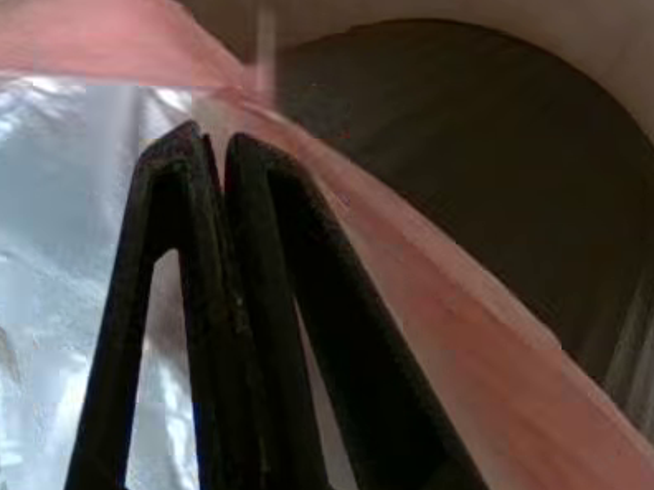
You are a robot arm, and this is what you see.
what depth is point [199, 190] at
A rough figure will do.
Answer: 12 centimeters
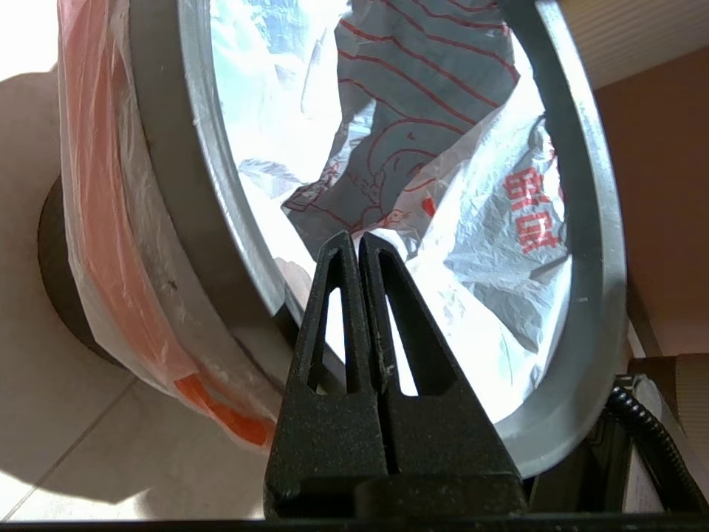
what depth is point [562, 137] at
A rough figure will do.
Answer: 26 centimeters
